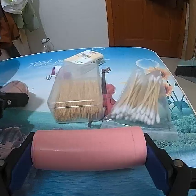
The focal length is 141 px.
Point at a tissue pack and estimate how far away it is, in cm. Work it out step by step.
Position in the image: (83, 58)
Edge pixels: (70, 57), (103, 57)
Size in the image = 103 − 70 = 33 px
Real size ≈ 6.4 cm
Depth = focal length × real size / size in the image = 141 × 6.4 / 33 = 27.3 cm
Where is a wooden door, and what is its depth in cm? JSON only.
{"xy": [142, 7], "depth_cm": 114.9}
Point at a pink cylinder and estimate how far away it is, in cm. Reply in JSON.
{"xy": [88, 150], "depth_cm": 9.3}
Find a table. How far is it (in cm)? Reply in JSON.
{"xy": [111, 190], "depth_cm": 9.4}
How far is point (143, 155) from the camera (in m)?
0.089
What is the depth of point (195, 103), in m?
0.856
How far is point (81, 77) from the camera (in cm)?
18.4
